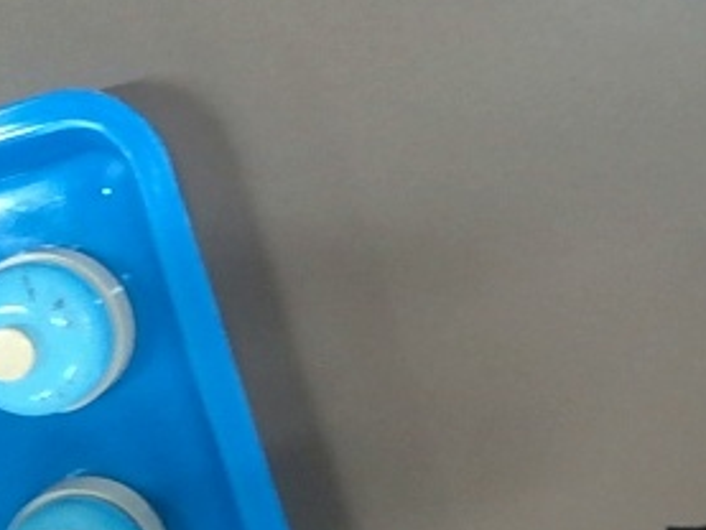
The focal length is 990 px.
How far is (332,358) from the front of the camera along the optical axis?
40.1 centimetres

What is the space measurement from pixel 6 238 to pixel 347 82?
5.94 inches

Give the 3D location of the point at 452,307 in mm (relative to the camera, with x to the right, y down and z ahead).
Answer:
(40, 16, 391)

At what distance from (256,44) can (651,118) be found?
6.11 inches

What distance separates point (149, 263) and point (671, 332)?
0.208 metres

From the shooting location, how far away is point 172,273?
0.372m

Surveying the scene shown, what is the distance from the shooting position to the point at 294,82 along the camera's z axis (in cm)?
38.3

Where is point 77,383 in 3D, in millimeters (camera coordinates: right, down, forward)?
(-102, 44, 383)

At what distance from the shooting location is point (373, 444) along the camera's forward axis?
405 millimetres

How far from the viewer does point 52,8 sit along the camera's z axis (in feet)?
1.278

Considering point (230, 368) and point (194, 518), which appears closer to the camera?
point (230, 368)

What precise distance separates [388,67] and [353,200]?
0.054m

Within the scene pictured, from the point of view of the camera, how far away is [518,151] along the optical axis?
37.6 cm

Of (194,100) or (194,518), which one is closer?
(194,100)

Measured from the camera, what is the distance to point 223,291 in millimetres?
402

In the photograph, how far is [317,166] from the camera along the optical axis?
0.388 m

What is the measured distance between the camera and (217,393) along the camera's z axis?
14.84 inches

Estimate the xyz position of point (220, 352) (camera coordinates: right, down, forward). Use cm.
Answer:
(-4.8, 3.2, 37.3)

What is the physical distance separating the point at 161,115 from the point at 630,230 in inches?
7.43

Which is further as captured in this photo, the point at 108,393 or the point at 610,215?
the point at 108,393

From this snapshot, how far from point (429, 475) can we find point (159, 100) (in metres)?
0.184
